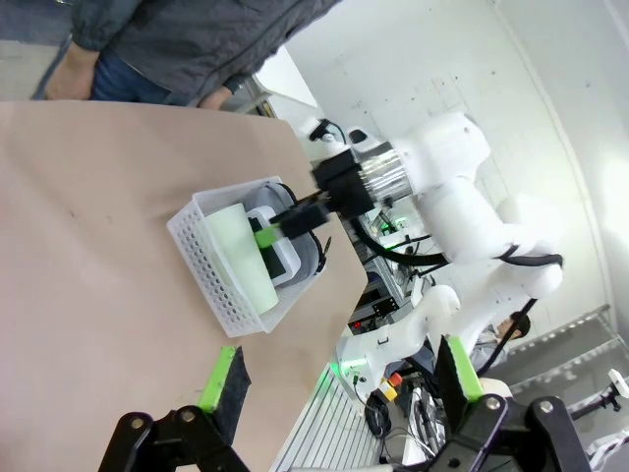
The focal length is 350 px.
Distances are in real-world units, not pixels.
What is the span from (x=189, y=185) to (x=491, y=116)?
2.848 meters

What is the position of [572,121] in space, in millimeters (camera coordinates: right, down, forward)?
(1969, -1043, 2162)

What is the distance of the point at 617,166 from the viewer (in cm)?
178.1

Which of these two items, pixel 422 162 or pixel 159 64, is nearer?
pixel 422 162

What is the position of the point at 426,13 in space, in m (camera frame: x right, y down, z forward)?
(0.919, -2.121, 2.534)

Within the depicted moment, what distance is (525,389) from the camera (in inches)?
99.48

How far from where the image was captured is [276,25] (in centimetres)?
56.1

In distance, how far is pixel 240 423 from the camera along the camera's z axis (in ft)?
1.458

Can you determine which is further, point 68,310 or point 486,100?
point 486,100

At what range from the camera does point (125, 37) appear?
47.5 cm

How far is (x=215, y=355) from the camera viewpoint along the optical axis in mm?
466

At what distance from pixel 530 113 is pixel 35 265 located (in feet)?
10.670

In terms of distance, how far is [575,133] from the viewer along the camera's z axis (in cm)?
219.3

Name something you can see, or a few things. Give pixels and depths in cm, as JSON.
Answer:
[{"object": "basket", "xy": [210, 269], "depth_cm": 47.5}]

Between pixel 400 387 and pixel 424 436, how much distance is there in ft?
0.668

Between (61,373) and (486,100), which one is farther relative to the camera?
(486,100)

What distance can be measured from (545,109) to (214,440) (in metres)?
3.294

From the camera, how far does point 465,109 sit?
2683 millimetres
